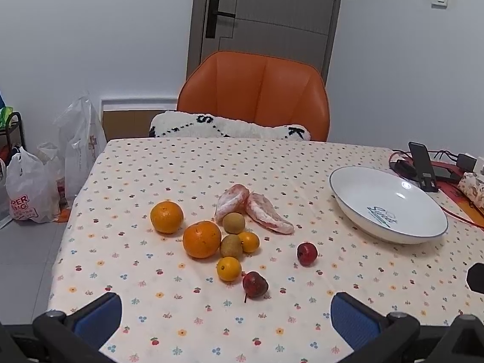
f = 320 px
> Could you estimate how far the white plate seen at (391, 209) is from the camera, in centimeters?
49.3 centimeters, roughly.
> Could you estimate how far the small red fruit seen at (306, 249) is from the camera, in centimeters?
35.8 centimeters, roughly.
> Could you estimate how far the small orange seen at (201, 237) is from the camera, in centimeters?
33.8 centimeters, roughly.
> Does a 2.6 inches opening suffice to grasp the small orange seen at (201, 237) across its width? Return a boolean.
true
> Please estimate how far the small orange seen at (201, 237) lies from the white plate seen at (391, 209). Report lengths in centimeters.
I get 34.6 centimeters.
